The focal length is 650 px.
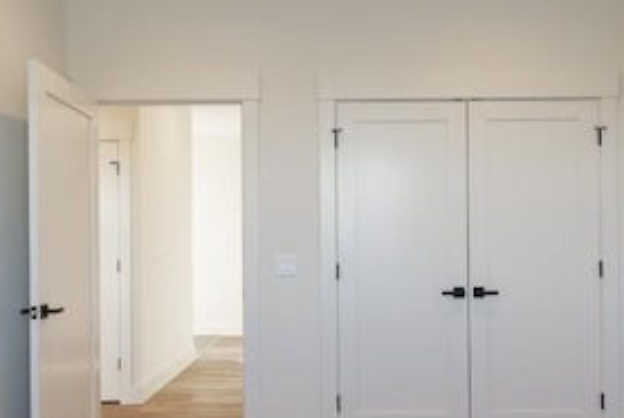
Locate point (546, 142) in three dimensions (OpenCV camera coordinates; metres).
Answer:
(1.35, -0.37, 3.70)

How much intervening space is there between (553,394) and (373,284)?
1.21 m

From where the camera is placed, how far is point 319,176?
147 inches

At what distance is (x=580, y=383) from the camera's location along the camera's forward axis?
363cm

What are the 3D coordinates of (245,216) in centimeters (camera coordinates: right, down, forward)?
(-37, 5, 373)

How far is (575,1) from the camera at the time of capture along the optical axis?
3701 millimetres

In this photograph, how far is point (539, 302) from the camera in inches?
144

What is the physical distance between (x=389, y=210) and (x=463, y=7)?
1.22 m

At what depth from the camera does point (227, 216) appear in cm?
881

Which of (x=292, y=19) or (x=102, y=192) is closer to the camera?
(x=292, y=19)

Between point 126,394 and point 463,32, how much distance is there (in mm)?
3567

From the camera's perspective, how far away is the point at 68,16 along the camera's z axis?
3.81 metres

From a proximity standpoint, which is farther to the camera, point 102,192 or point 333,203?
point 102,192

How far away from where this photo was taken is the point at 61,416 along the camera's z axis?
3077 mm

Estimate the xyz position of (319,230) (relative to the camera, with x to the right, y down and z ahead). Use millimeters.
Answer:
(50, 129, 3694)

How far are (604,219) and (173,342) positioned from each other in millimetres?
4034

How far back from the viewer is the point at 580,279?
366 centimetres

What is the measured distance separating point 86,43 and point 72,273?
1380mm

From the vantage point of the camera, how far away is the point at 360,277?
3.70 m

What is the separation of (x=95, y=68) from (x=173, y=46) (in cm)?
47

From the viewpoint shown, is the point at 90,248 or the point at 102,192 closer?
the point at 90,248
